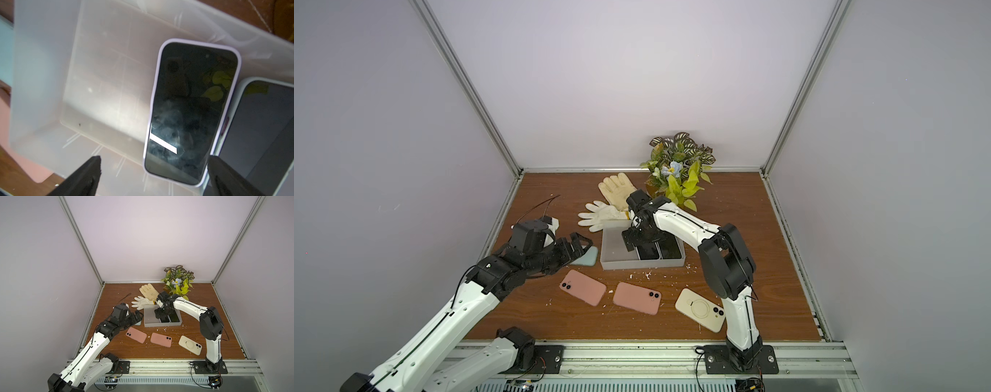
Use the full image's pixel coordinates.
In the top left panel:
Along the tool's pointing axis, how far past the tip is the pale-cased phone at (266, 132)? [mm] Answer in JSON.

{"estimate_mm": 31}

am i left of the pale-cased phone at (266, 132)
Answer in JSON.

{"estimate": true}

